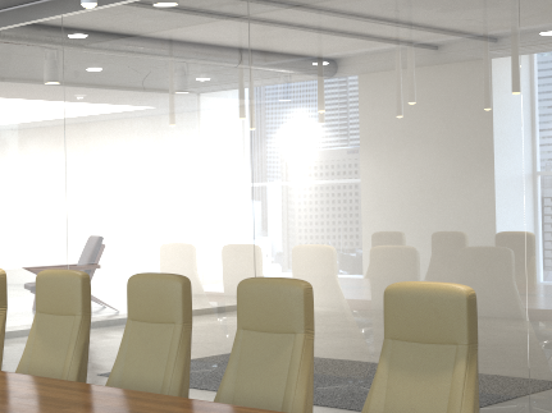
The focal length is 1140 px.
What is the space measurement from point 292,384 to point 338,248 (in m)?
2.21

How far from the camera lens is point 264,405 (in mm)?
5418

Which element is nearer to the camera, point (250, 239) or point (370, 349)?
point (370, 349)

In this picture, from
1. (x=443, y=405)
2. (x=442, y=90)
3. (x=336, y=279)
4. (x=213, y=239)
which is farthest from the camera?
(x=213, y=239)

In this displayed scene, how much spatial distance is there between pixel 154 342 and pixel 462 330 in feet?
5.81

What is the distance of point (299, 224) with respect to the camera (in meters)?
7.65

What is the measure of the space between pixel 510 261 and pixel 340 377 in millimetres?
1436

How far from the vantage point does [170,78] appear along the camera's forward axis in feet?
27.5

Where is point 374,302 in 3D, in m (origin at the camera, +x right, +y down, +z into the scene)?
(0.61, 0.60, 7.29)

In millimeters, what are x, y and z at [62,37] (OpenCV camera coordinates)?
(-1747, -1388, 9170)

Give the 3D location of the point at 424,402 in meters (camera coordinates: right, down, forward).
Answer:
(0.63, 0.84, 4.98)

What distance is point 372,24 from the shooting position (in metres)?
7.26

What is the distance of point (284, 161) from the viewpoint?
7721 millimetres

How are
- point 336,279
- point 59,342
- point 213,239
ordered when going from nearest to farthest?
point 59,342 < point 336,279 < point 213,239

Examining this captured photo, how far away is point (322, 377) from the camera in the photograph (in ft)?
24.8

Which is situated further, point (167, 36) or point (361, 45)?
point (167, 36)

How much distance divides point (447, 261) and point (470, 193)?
17.1 inches

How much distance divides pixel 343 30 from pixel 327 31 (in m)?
0.13

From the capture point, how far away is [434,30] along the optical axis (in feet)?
22.9

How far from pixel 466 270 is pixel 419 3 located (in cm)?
164

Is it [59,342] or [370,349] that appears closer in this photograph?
[59,342]

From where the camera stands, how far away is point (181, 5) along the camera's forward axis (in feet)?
27.2

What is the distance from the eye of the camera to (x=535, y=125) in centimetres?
659
